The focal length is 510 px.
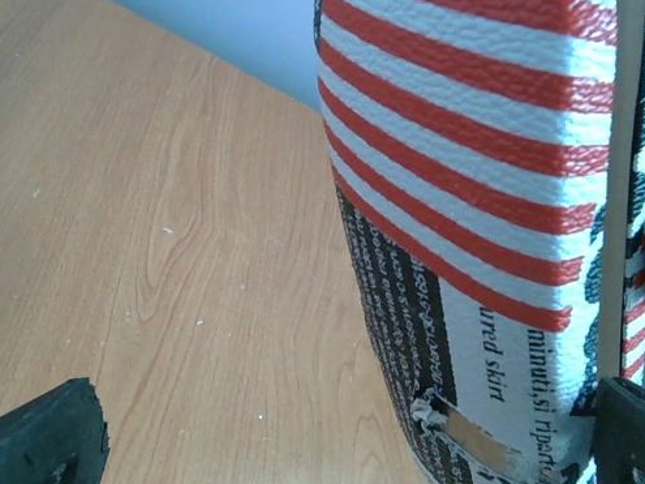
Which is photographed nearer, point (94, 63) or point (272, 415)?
point (272, 415)

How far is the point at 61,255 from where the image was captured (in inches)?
12.79

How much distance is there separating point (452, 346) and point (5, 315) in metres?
0.281

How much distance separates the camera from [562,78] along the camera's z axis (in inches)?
2.44

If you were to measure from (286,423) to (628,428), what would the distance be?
0.962 ft

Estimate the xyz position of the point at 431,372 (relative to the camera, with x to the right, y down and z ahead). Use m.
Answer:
(0.022, 0.026, 0.102)

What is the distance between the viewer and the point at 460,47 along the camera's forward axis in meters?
0.068

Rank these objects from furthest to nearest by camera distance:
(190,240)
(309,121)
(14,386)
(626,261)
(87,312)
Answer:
(309,121) > (190,240) > (87,312) > (14,386) > (626,261)

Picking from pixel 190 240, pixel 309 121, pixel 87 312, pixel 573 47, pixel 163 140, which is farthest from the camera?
pixel 309 121

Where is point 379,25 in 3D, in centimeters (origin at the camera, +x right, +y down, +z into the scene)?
(0.9, -3.3, 7.6)

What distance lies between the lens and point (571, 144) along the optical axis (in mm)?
65

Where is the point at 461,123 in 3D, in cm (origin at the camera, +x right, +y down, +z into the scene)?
(2.0, -1.7, 7.2)

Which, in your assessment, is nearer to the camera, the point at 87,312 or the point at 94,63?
the point at 87,312

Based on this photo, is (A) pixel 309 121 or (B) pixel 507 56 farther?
(A) pixel 309 121

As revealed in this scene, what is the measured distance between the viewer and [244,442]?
0.325 meters

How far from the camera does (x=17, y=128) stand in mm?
356

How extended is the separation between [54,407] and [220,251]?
0.317m

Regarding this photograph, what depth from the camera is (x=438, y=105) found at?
7.4 cm

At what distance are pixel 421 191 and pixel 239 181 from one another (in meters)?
0.379

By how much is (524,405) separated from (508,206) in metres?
0.038

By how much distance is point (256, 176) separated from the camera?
1.528 ft

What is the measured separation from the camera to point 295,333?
1.293 feet

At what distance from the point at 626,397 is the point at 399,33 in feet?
0.223
